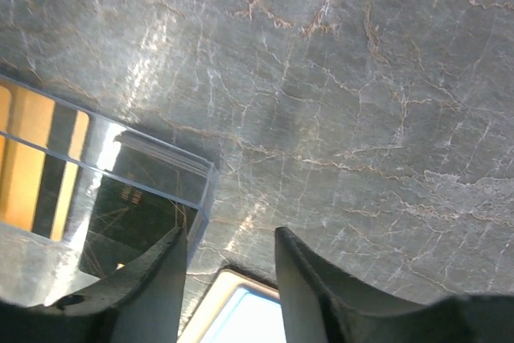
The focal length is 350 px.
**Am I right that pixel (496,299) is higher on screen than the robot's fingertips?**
no

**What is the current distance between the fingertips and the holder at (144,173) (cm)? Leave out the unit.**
8.1

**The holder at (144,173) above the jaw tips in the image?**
yes

